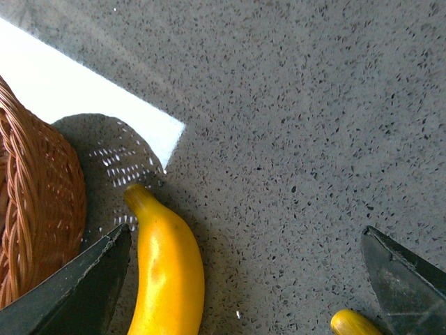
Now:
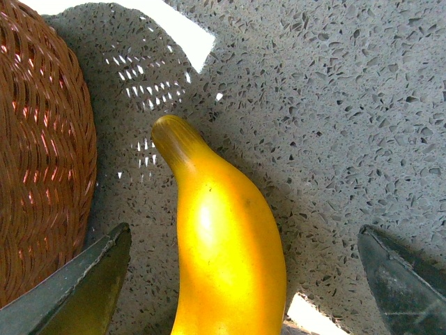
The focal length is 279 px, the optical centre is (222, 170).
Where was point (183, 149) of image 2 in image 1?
[142, 202]
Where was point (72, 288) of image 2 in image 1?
on the gripper
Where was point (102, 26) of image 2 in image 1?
[94, 134]
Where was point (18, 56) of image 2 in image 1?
[47, 154]
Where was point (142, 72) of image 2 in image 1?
[118, 160]
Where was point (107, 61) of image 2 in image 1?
[95, 153]
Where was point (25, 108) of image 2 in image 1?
[49, 183]
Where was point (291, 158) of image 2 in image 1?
[205, 205]
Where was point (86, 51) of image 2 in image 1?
[82, 148]
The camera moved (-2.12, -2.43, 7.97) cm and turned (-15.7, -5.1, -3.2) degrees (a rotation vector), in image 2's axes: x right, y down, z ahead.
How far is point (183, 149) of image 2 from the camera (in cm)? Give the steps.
Same point in image 1: (142, 202)
Lens distortion: small
Corrected for the turn = (142, 202) rotated by (15.7, 5.1, 3.2) degrees = (168, 121)
Parallax in y = 121 − 149 = -28 px
Pixels from centre = 121 − 170 = -49 px
Depth = (focal length × move down − pixels from centre × move ahead) ÷ parallax = (279 × (-2.43) − (-49) × 7.97) ÷ (-28) = (-677.97 − (-390.53)) ÷ (-28) = -287.44 ÷ (-28) = 10.3 cm
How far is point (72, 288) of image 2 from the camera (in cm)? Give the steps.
Same point in image 1: it moves with the camera, so can't triangulate
Estimated depth ≈ 6.6 cm
